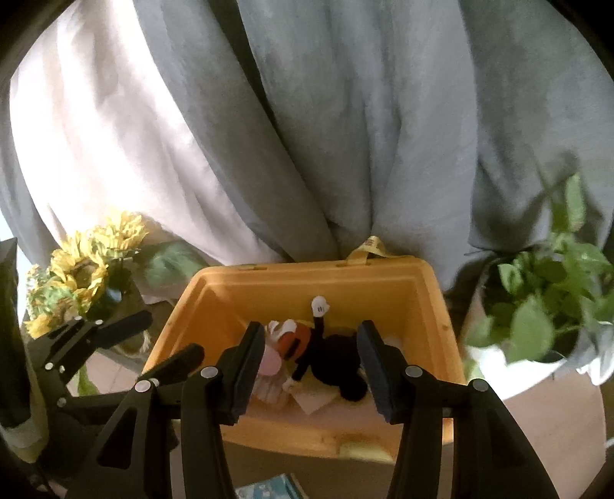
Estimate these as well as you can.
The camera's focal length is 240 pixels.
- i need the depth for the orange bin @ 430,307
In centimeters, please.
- About 19.7 cm.
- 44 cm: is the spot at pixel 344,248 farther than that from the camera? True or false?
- False.
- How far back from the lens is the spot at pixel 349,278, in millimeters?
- About 255 mm.
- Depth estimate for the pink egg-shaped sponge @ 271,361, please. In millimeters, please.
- About 254 mm.
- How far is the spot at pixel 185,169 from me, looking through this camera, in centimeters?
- About 27.4 cm.
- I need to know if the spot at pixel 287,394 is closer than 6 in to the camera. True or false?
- False.
